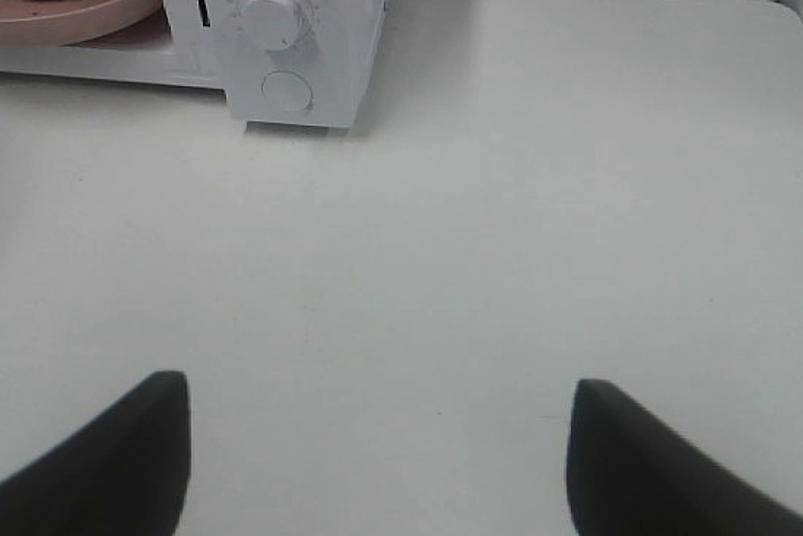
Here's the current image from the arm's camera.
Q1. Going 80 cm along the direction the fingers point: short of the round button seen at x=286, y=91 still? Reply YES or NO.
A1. NO

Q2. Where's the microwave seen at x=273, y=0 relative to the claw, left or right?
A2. Pretty sure it's left.

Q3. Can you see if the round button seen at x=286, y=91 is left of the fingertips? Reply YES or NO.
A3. YES

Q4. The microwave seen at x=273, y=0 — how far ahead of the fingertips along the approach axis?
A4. Roughly 34.7 cm ahead of the tips.

